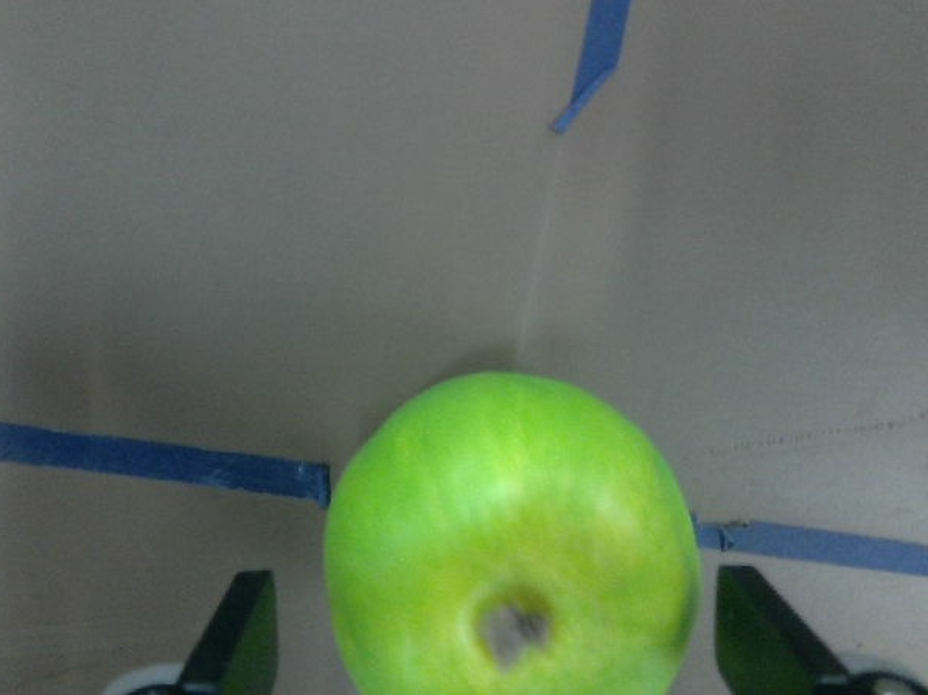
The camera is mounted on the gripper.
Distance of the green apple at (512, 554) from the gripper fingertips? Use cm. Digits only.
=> 3.2
